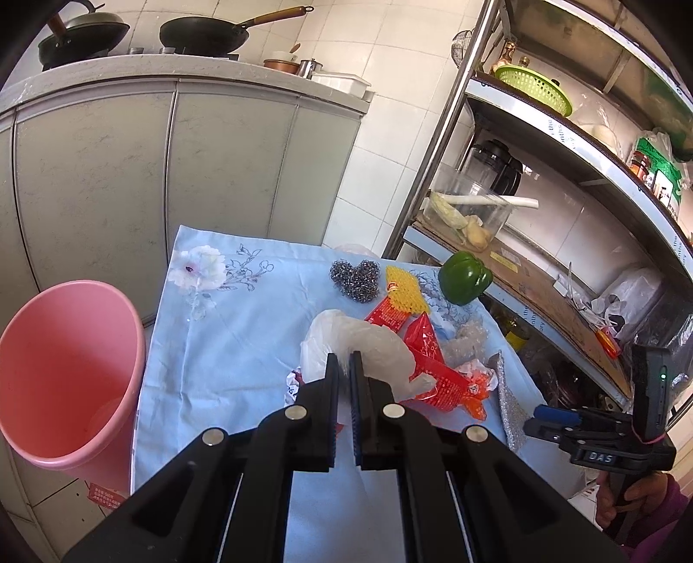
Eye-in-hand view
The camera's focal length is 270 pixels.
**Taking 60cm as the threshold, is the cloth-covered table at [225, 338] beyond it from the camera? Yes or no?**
no

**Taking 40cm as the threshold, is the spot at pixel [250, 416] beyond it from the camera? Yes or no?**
no

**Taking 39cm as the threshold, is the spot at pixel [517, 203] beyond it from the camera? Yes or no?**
yes

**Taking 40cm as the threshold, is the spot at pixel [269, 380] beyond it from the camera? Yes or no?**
no

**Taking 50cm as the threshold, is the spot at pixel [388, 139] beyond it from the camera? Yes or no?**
yes

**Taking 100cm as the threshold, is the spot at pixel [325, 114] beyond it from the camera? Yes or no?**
no

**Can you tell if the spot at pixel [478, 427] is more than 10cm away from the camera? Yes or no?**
no

